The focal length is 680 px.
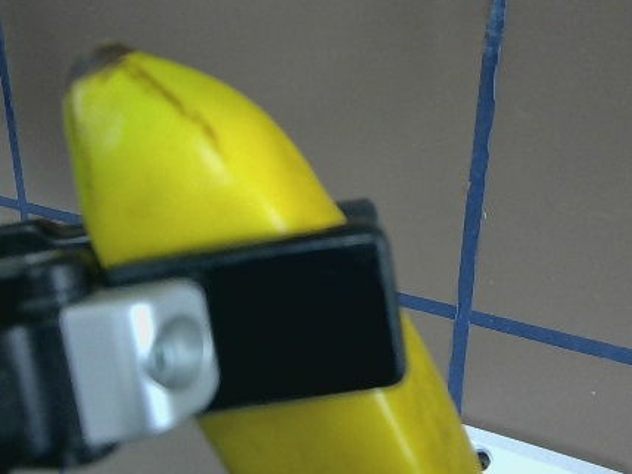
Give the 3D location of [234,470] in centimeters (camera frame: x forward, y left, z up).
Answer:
(12.4, 1.5, -4.2)

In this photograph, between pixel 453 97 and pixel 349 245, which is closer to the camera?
pixel 349 245

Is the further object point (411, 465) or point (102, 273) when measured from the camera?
point (411, 465)

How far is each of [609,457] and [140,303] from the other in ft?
1.33

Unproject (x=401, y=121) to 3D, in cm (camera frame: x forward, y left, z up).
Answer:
(40.7, -5.1, 6.9)

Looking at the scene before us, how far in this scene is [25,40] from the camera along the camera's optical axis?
53.1 centimetres

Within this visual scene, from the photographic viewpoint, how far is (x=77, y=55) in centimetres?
51.1

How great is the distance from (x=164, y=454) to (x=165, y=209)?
57.4cm

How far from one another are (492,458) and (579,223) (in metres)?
0.17

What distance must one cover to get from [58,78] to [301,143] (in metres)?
0.22

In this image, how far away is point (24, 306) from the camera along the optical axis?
0.271 feet

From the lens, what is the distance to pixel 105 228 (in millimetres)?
103

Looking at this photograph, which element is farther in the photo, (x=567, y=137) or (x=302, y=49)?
(x=302, y=49)

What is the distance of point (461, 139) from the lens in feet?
1.29

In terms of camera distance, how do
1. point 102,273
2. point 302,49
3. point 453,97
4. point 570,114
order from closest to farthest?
1. point 102,273
2. point 570,114
3. point 453,97
4. point 302,49

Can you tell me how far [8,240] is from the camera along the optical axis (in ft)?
0.43

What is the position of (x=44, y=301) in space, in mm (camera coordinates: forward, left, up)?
(84, 33, -8)

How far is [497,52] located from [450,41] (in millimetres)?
27

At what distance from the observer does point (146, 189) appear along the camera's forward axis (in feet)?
0.33

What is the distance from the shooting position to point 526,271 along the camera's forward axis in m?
0.40

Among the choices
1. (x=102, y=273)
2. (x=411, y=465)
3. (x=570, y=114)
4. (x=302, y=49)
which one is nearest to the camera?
(x=102, y=273)

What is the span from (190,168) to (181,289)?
1.8 centimetres

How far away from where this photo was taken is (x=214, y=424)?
0.388 ft
